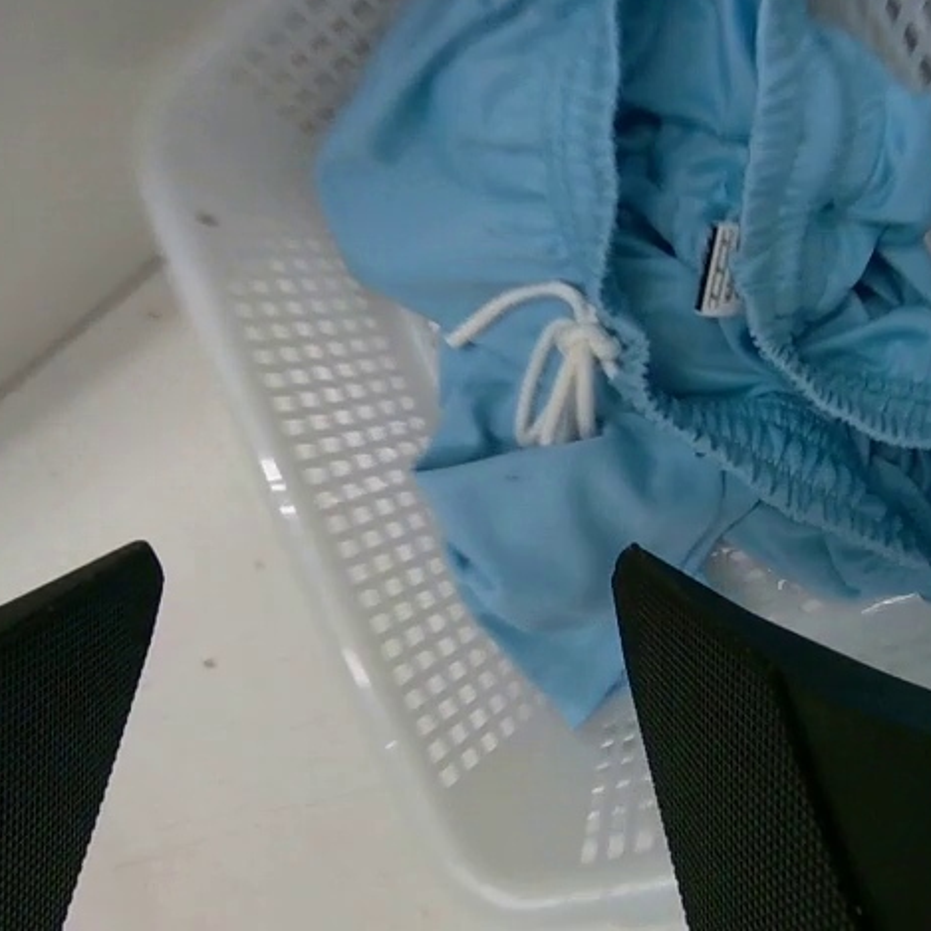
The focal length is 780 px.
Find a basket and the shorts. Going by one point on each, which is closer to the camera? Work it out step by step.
Basket: pixel (358, 495), depth: about 31.8 cm
Shorts: pixel (675, 237), depth: about 26.9 cm
Comparison: 26.9 < 31.8
Answer: shorts
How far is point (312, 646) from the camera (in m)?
0.426
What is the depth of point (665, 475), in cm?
28.3
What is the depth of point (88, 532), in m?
0.493
